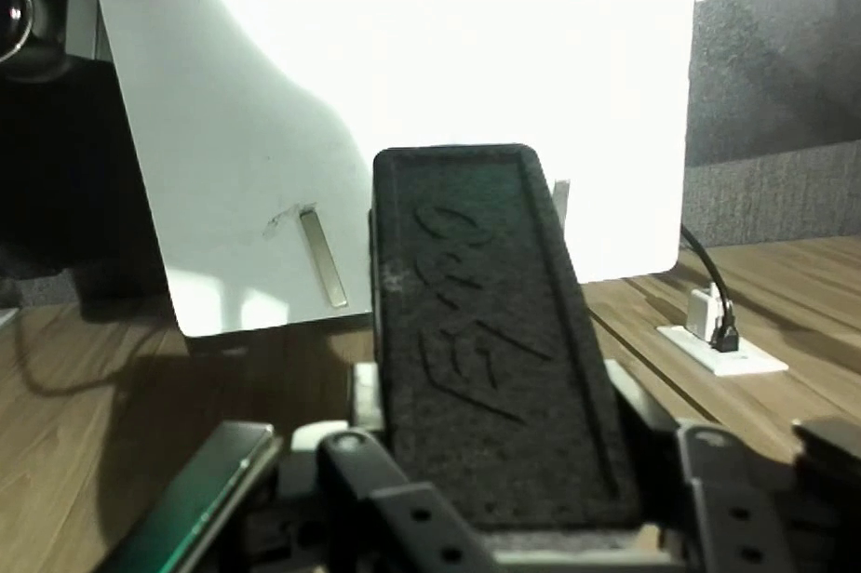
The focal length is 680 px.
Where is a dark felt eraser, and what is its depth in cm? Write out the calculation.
Position in the image: (479, 317)
Edge pixels: (379, 371), (590, 319)
Apparent size = sqrt((590 - 379)**2 + (371 - 319)**2) = 217 px
True size ~ 5.0 cm
Distance from the camera = focal length * true size / apparent size = 680 * 5.0 / 217 = 15.7 cm
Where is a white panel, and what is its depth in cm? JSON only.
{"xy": [335, 85], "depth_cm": 36.8}
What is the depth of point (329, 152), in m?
0.380
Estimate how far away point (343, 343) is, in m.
0.947
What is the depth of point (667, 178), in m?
0.387
